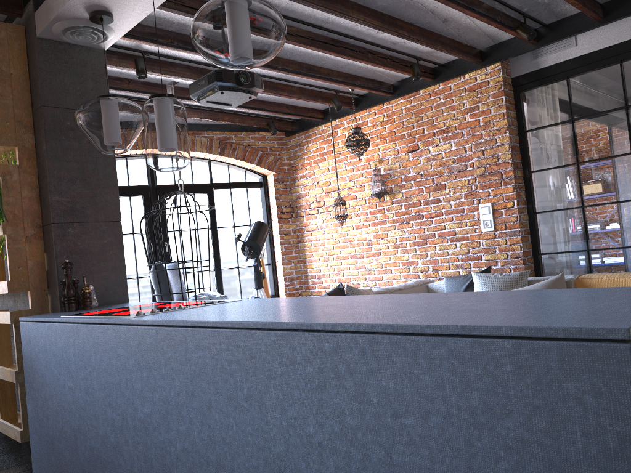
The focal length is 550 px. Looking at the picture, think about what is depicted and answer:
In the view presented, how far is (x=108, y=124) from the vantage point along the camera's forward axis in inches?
109

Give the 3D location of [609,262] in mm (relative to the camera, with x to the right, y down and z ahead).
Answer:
(2443, 188, 4537)

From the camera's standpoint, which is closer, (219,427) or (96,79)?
(219,427)

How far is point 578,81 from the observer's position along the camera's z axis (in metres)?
4.64

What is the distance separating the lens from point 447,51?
4597mm

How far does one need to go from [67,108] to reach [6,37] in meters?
0.52

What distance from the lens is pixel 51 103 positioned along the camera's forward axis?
3.14m

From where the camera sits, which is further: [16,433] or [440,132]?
[440,132]

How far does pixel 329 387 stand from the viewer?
1.26m

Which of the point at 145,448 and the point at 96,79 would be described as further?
the point at 96,79

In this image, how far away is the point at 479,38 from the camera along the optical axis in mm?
4713

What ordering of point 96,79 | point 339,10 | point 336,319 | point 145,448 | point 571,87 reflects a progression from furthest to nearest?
point 571,87, point 339,10, point 96,79, point 145,448, point 336,319

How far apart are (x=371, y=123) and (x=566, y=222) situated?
2.30 metres

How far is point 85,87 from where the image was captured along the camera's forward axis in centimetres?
328

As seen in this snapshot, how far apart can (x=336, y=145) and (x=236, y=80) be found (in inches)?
111

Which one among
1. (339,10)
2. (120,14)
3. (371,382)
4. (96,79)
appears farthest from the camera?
(339,10)

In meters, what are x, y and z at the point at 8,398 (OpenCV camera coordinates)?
(-1.90, 0.98, 3.37)

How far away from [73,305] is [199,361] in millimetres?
1615

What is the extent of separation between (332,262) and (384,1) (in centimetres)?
336

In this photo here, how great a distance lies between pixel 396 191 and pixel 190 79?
2.41 metres

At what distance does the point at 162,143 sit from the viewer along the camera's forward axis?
7.85 feet

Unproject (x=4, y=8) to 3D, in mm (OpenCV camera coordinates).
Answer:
(-1807, -1348, 3176)

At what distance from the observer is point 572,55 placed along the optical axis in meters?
4.63
